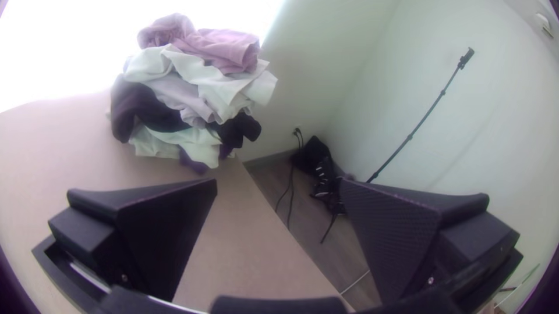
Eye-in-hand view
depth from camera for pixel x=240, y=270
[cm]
24.2 centimetres from the camera.

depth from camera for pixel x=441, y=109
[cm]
101.8 centimetres from the camera.

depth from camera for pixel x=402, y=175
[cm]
130.5 centimetres from the camera.

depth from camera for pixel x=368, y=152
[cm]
151.6 centimetres from the camera.

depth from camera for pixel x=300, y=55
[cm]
100.5 centimetres from the camera.

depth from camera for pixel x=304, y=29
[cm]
88.9 centimetres from the camera.

